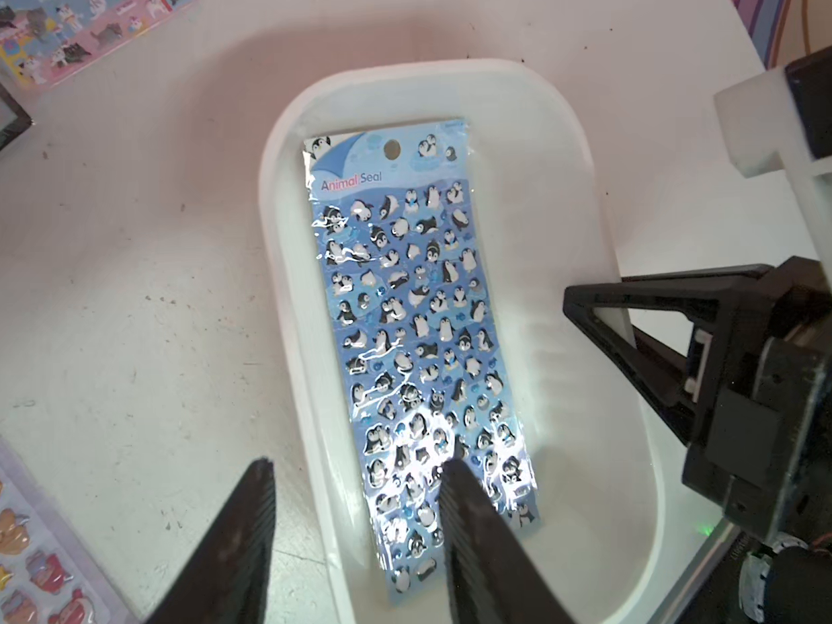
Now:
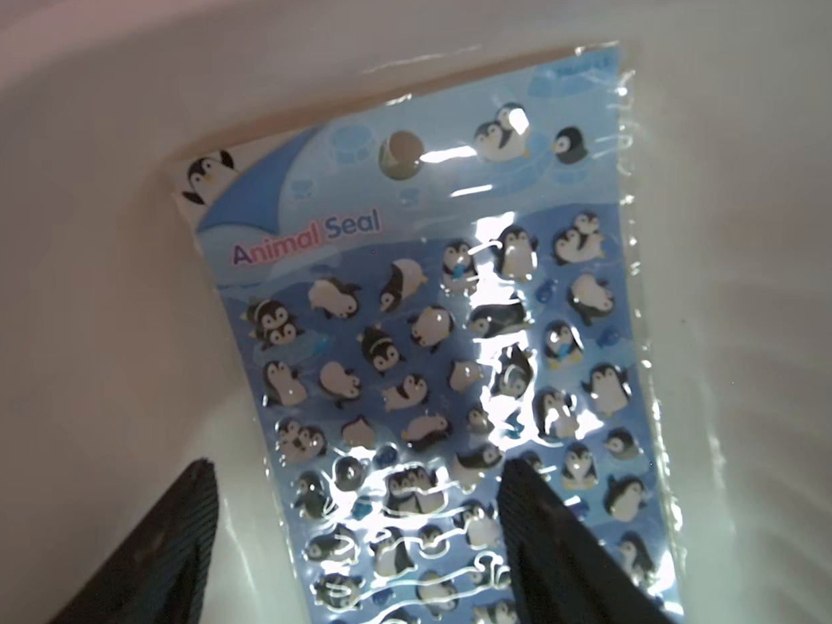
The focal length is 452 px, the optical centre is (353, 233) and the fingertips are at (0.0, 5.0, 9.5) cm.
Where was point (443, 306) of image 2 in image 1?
[405, 217]
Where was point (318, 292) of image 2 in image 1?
[355, 206]
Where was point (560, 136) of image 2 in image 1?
[447, 149]
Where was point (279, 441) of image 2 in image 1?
[333, 282]
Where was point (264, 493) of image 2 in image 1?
[322, 316]
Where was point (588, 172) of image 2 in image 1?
[457, 165]
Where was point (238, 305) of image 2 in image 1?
[319, 208]
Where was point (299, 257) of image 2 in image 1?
[349, 189]
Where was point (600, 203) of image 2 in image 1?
[461, 178]
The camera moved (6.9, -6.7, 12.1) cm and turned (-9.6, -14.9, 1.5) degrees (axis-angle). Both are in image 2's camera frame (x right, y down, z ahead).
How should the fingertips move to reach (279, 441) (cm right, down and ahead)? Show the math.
In image 1: (333, 282)
Lens distortion: small
Without the rotation = (333, 282) rotated by (9.6, 14.9, -1.5) degrees = (453, 205)
Disparity in y = 205 − 441 = -236 px
Pixels from centre = 205 − 233 = -28 px
Depth = (focal length × move down − pixels from centre × move ahead) ÷ disparity = (452 × (-6.7) − (-28) × 12.1) ÷ (-236) = (-3028.4 − (-338.8)) ÷ (-236) = -2689.6 ÷ (-236) = 11.4 cm
Right of the camera ≈ -1.9 cm
Down from the camera ≈ 4.9 cm
From the fingertips = (right, down, depth) − fingertips = (-1.9, 4.9, 11.4) − (0.0, 5.0, 9.5) = (-1.9, -0.1, 1.9) cm
Between the fingers? no
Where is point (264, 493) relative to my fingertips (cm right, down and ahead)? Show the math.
In image 1: (322, 316)
Lens distortion: small
Without the rotation = (322, 316) rotated by (9.6, 14.9, -1.5) degrees = (442, 239)
Disparity in y = 239 − 493 = -254 px
Pixels from centre = 239 − 233 = 6 px
Depth = (focal length × move down − pixels from centre × move ahead) ÷ disparity = (452 × (-6.7) − 6 × 12.1) ÷ (-254) = (-3028.4 − 72.6) ÷ (-254) = -3101 ÷ (-254) = 12.2 cm
Right of the camera ≈ -2.4 cm
Down from the camera ≈ 6.6 cm
From the fingertips = (right, down, depth) − fingertips = (-2.4, 6.6, 12.2) − (0.0, 5.0, 9.5) = (-2.4, 1.6, 2.7) cm
Between the fingers? no
